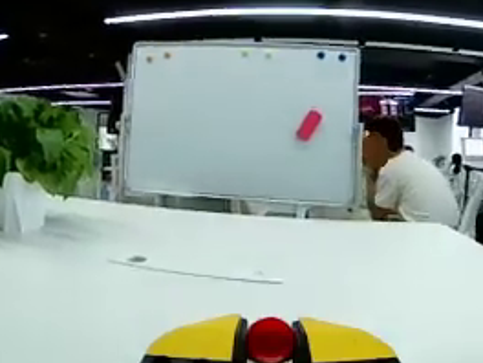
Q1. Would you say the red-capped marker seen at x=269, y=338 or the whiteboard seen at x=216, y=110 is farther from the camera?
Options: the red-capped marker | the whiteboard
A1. the whiteboard

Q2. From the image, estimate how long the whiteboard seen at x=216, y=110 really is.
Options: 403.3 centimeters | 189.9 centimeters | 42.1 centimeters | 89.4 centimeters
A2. 89.4 centimeters

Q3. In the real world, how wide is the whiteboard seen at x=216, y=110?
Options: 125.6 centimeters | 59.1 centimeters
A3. 59.1 centimeters

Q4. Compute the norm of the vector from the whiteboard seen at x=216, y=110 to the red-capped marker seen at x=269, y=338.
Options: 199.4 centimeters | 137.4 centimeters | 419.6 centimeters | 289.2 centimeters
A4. 137.4 centimeters

